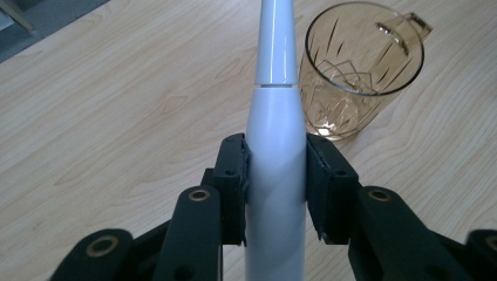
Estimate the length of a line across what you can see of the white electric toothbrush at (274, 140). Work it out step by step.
Actual size ≈ 2.1 cm
Edges: (247, 140), (305, 140)
Size in the image = 305 − 247 = 58 px
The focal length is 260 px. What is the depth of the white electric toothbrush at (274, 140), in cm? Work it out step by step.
Depth = focal length × actual size ÷ size in the image = 260 × 2.1 ÷ 58 = 9.4 cm
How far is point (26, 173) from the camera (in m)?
0.256
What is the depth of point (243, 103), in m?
0.271
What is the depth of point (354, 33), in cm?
20.2
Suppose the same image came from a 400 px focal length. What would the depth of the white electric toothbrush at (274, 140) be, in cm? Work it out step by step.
Depth = focal length × actual size ÷ size in the image = 400 × 2.1 ÷ 58 = 14.5 cm
